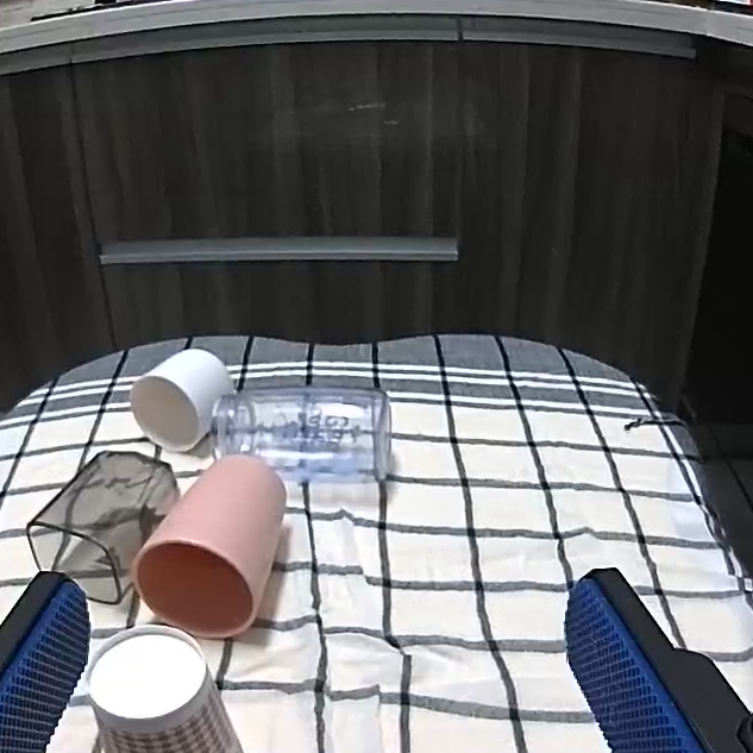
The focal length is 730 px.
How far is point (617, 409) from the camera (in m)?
0.596
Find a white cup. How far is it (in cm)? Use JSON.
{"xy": [180, 399], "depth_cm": 54.8}
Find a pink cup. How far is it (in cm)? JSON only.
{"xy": [212, 545], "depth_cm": 37.8}
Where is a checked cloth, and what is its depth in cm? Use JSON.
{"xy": [495, 640], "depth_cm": 39.5}
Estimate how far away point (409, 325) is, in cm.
119.3
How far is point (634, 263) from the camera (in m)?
1.088
